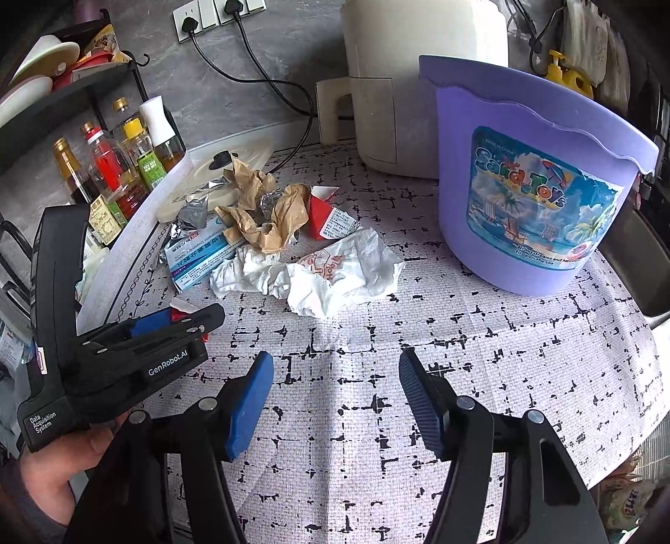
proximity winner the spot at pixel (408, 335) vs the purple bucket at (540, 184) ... The purple bucket at (540, 184)
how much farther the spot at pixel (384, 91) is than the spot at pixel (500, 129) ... 12.2 centimeters
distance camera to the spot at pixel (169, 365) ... 11.1 centimeters
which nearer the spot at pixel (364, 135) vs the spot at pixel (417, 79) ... The spot at pixel (417, 79)
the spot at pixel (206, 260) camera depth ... 23.7 centimeters
